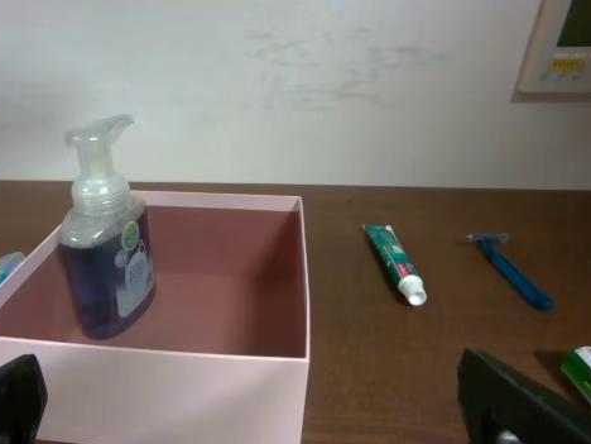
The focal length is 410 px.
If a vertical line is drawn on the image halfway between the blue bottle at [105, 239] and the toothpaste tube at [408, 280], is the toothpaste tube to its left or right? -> Right
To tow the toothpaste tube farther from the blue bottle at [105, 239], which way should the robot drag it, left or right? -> Right
